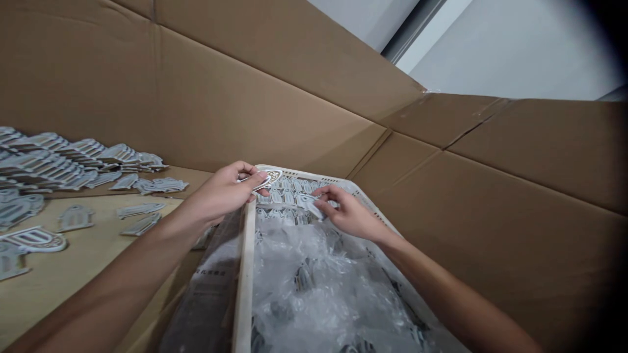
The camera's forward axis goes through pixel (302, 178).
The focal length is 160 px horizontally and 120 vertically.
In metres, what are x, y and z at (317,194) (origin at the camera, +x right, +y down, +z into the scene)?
(0.030, 0.044, 0.315)

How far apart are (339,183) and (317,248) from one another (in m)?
0.38

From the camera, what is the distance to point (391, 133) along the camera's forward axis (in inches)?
23.60

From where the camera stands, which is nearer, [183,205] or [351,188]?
[183,205]

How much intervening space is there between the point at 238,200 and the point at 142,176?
489mm

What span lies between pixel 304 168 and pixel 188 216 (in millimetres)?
581

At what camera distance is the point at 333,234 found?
367 millimetres

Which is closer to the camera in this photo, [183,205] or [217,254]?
[183,205]

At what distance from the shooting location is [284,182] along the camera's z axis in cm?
51.6

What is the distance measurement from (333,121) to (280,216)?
0.46 metres

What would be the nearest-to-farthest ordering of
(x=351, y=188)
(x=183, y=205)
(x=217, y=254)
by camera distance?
(x=183, y=205) < (x=217, y=254) < (x=351, y=188)

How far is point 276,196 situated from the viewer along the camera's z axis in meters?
0.44

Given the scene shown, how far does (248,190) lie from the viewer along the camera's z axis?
0.663 ft

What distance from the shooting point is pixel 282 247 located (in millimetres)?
267

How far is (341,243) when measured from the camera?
1.288 ft

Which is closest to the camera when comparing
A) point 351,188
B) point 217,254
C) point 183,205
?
point 183,205

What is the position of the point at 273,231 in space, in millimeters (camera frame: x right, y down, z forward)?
(-63, 153, 334)

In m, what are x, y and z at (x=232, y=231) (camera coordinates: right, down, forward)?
(-0.180, 0.183, 0.402)

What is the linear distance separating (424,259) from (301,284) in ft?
0.68

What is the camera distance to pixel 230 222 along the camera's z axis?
412 millimetres

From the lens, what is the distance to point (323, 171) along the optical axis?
2.334 ft

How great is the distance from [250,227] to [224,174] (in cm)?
15.0
